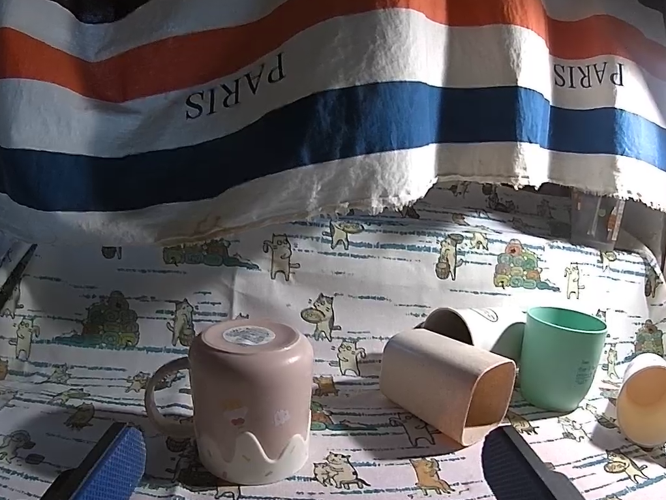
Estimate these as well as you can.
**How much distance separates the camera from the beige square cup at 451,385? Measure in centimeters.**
about 28.5 centimeters

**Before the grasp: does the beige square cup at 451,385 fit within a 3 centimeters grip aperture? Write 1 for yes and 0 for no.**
0

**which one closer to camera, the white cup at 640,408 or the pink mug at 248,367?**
the pink mug

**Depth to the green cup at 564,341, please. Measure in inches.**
about 12.2 inches

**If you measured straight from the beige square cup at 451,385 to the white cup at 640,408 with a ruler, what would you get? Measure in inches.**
about 7.6 inches

